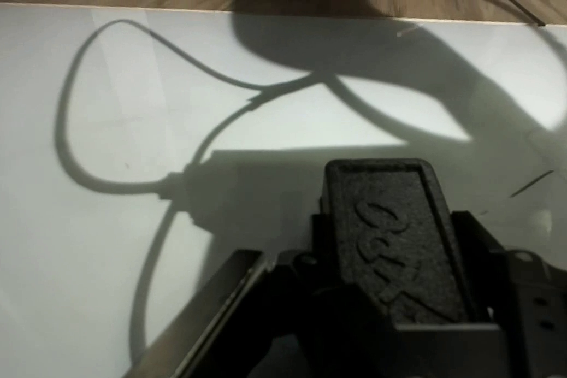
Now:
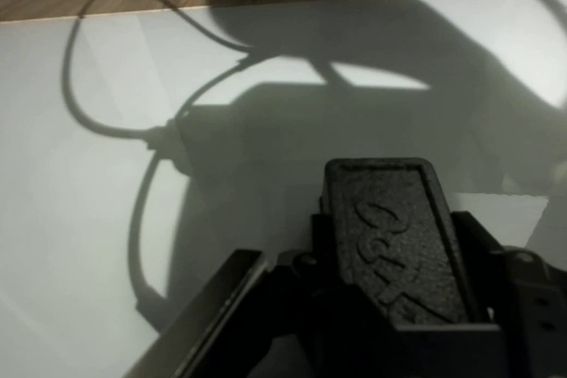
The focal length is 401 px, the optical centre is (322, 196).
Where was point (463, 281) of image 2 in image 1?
on the gripper
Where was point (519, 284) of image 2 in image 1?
on the gripper
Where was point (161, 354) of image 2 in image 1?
on the gripper
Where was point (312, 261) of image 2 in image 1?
on the gripper
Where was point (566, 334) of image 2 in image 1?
on the gripper
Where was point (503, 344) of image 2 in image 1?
on the gripper
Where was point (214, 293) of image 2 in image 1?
on the gripper
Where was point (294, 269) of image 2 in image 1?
on the gripper
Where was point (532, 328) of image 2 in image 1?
on the gripper
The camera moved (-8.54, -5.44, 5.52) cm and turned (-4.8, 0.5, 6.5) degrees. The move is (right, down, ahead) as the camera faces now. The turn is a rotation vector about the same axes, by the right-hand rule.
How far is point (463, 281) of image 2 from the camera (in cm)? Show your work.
Same point in image 1: it moves with the camera, so can't triangulate
Estimated depth ≈ 13.3 cm
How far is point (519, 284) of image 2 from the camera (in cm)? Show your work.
Same point in image 1: it moves with the camera, so can't triangulate
Estimated depth ≈ 10.4 cm
